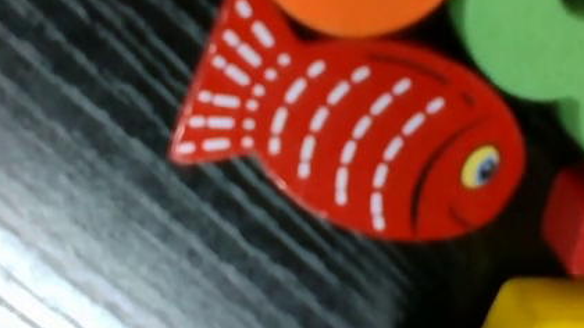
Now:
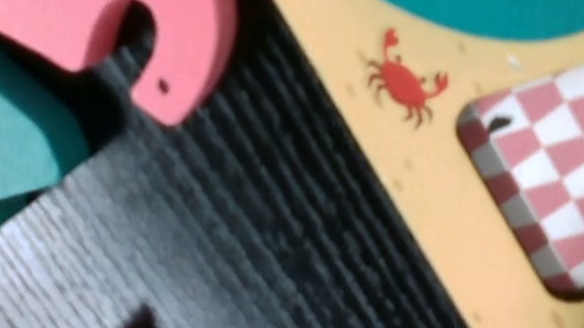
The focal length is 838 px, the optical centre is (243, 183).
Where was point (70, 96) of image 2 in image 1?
out of view
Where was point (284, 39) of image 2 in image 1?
out of view
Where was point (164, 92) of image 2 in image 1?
out of view
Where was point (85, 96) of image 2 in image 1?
out of view
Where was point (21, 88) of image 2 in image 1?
out of view
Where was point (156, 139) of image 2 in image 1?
out of view
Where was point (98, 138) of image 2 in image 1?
out of view
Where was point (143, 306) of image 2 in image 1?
out of view
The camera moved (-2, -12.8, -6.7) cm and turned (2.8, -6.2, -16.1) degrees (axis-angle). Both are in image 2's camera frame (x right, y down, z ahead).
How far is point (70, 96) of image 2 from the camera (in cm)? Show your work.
Same point in image 1: out of view, so can't triangulate
Depth by eye: about 13.7 cm
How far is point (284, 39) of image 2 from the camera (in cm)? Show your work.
Same point in image 1: out of view, so can't triangulate
Depth by eye: about 12.6 cm
